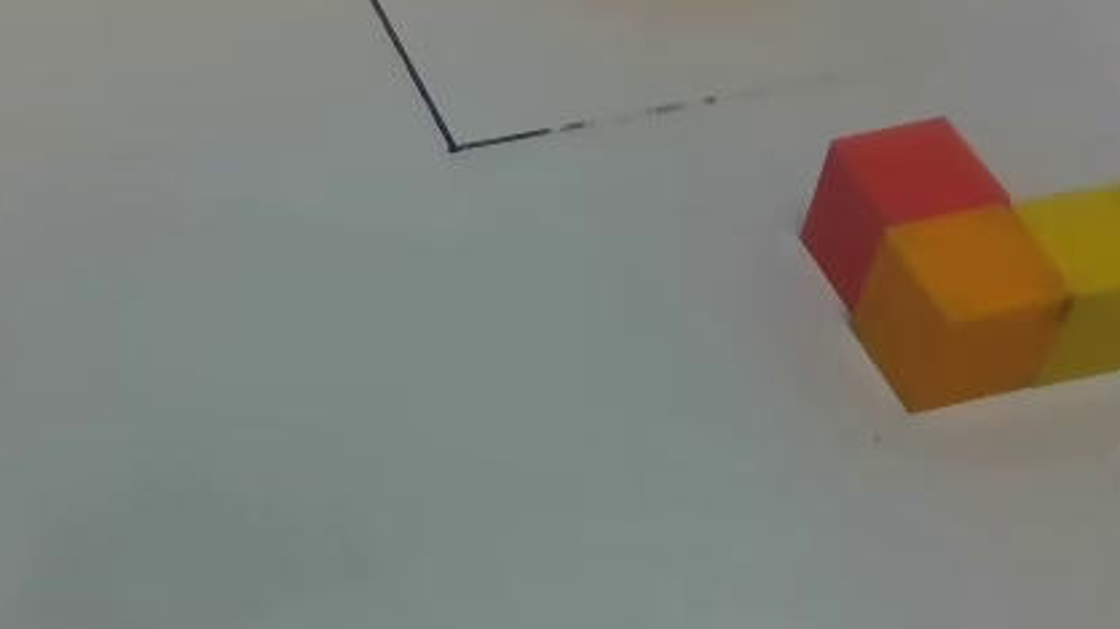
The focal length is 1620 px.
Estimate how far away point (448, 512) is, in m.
0.444
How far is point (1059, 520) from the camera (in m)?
0.450
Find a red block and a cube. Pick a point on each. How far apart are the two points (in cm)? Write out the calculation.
Red block: pixel (896, 175), depth ≈ 47.9 cm
Cube: pixel (965, 301), depth ≈ 44.6 cm
Gap across the image ≈ 4.3 cm
Depth gap = 47.9 - 44.6 = 3.3 cm
Straight-line distance = √(gap across the image² + depth gap²) = √(4.3² + 3.3²) = 5.4 cm
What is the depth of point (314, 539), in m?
0.437
